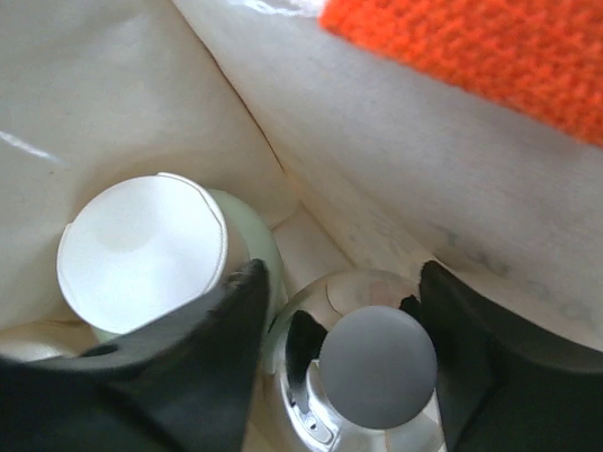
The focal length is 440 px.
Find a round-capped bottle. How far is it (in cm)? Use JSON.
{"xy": [145, 255], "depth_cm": 11.9}
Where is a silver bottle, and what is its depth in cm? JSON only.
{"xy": [375, 368], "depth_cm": 10.4}
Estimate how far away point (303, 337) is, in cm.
14.4
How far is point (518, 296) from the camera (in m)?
0.111
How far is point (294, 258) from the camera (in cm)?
27.6
